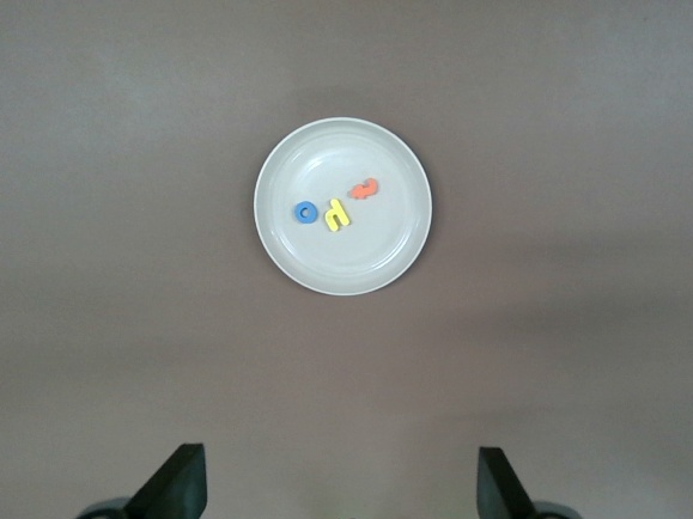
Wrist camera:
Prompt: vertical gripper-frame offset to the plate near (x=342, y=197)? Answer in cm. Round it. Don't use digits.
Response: Twelve centimetres up.

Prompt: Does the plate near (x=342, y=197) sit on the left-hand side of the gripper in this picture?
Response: Yes.

